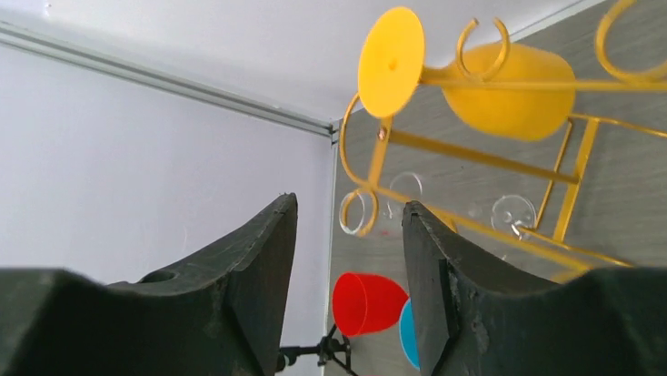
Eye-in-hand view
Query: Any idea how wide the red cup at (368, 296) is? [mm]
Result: 103 millimeters.
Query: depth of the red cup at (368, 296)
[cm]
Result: 51.3 centimeters.
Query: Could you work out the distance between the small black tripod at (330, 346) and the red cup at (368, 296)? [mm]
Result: 275 millimeters.
